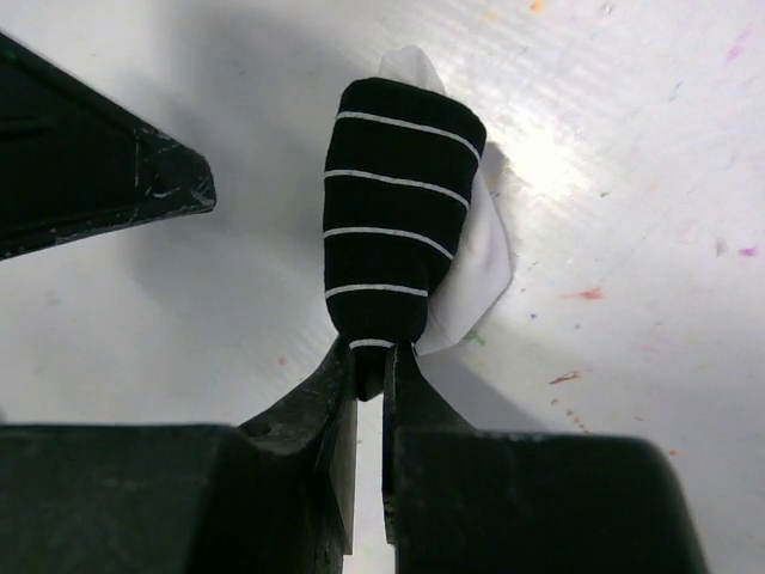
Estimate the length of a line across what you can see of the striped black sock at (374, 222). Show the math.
True size ≈ 3.9 cm
Opposite edges: (324, 210), (457, 244)
Apparent size = √((457 − 324)² + (244 − 210)²) = 137 px
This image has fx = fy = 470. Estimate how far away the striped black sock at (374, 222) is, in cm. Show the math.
Distance = focal length × true size / apparent size = 470 × 3.9 / 137 = 13.4 cm
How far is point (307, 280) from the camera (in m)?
0.18
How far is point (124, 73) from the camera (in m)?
0.23
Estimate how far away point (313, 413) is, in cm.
8.3
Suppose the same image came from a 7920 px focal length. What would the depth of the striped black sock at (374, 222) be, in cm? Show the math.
Distance = focal length × true size / apparent size = 7920 × 3.9 / 137 = 225.5 cm
